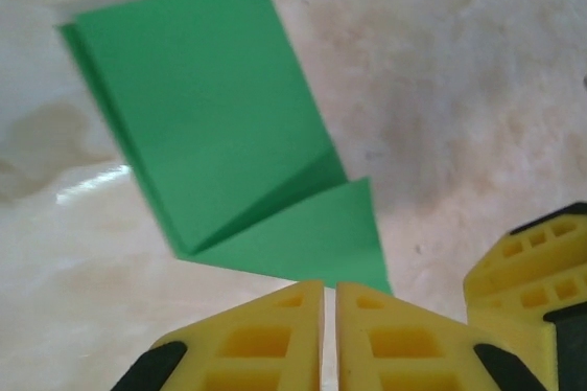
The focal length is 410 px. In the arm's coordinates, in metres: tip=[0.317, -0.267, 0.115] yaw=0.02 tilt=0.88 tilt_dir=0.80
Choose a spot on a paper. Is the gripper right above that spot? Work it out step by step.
Paper: pixel (230, 127)
Spot straight below the gripper: (171, 254)
Offset right in the image ≈ 0.024 m
Offset up in the image ≈ 0.057 m
Image right, in the arm's axes = (cos(yaw), sin(yaw)) = (cos(0.02), sin(0.02)) = (1.000, 0.020)
Image up, in the arm's axes = (-sin(yaw), cos(yaw)) = (-0.020, 1.000)
Move = offset right × image right + offset up × image up = 0.024 × (1.000, 0.020) + 0.057 × (-0.020, 1.000) = (0.023, 0.057) m
Target = tip + move = (0.317, -0.267) + (0.023, 0.057) = (0.340, -0.210) m
Distance to move = √(0.023² + 0.057²) = 0.061 m
Lined up (within 0.02 m)? 0.061 ≥ 0.02, so no
